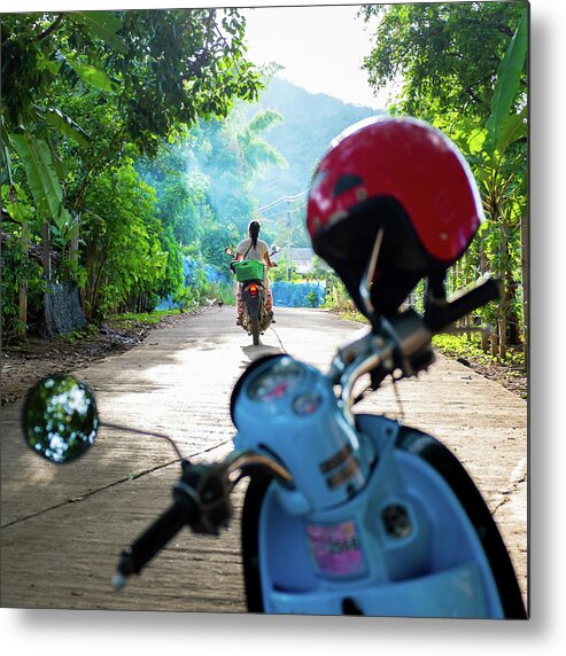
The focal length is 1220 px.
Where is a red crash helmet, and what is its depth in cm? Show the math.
Position in the image: (392, 202)
Opposite edges: (362, 310), (415, 119)
Size in pixels = sqrt((415 - 362)**2 + (310 - 119)**2) = 198 px
True size ~ 27.4 cm
Depth = focal length * true size / size in pixels = 1220 * 27.4 / 198 = 168.8 cm
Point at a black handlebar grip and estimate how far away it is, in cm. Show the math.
Position in the image: (462, 304)
Opposite edges: (426, 323), (501, 283)
Size in pixels = sqrt((501 - 426)**2 + (323 - 283)**2) = 85 px
True size ~ 11.7 cm
Depth = focal length * true size / size in pixels = 1220 * 11.7 / 85 = 167.9 cm
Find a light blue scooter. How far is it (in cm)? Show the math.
Position in the image: (330, 485)
Opposite edges: (26, 403), (502, 540)
Size in pixels = sqrt((502 - 26)**2 + (540 - 403)**2) = 495 px
True size ~ 69.3 cm
Depth = focal length * true size / size in pixels = 1220 * 69.3 / 495 = 170.8 cm
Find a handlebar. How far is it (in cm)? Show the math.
Position in the image: (194, 507)
Opposite edges: (114, 576), (263, 454)
Size in pixels = sqrt((263 - 114)**2 + (576 - 454)**2) = 193 px
True size ~ 22.1 cm
Depth = focal length * true size / size in pixels = 1220 * 22.1 / 193 = 139.7 cm
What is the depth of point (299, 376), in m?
1.64
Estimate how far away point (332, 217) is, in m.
1.69
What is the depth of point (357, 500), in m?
1.65
